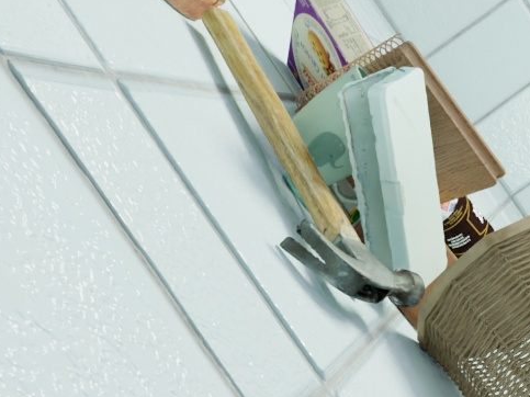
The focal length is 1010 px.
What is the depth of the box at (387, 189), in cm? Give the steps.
Edge pixels: (388, 68), (427, 285)
Physical span ≈ 19.4 cm
Apparent span = sqrt((427 - 388)^2 + (285 - 68)^2) = 220 px
Distance from the camera = focal length * physical span / apparent span = 1010 * 19.4 / 220 = 89.1 cm
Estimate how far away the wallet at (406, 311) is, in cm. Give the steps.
Edge pixels: (360, 225), (415, 327)
Physical span ≈ 11.1 cm
Apparent span = sqrt((415 - 360)^2 + (327 - 225)^2) = 116 px
Distance from the camera = focal length * physical span / apparent span = 1010 * 11.1 / 116 = 96.6 cm
